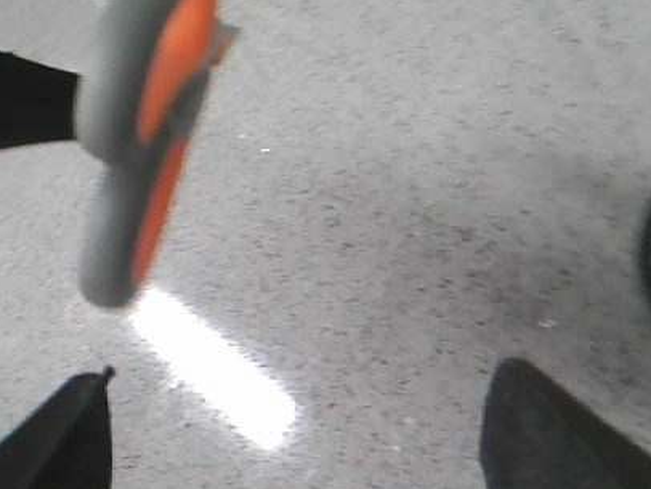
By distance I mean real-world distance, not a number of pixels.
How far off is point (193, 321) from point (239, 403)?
2.93 inches

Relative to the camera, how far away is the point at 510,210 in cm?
37.9

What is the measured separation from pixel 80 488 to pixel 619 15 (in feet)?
1.224

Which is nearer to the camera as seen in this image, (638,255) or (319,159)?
(638,255)

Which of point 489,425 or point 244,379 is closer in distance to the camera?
point 489,425

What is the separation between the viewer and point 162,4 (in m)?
0.135

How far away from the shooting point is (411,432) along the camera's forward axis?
0.358 metres

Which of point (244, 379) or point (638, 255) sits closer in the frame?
point (638, 255)

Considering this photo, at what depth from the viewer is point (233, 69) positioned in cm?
59.0

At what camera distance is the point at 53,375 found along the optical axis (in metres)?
0.544

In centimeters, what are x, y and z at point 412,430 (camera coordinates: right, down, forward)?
(3.9, 8.3, 35.7)

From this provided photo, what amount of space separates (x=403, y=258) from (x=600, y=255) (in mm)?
101

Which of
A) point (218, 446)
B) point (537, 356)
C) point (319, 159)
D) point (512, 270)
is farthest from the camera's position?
point (319, 159)

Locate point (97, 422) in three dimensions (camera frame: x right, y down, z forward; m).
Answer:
(-0.030, 0.023, 0.103)

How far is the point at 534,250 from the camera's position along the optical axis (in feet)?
1.186

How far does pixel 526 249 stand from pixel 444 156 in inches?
3.12

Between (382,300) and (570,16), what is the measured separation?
178 mm

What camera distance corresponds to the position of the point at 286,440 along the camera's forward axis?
396 millimetres

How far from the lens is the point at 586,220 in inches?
13.89

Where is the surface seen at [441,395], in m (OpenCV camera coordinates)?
(0.052, 0.067, 0.356)

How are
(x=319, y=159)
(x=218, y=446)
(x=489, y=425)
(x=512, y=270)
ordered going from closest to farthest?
(x=489, y=425)
(x=512, y=270)
(x=218, y=446)
(x=319, y=159)

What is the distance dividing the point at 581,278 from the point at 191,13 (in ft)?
0.804

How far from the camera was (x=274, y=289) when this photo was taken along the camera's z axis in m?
0.451
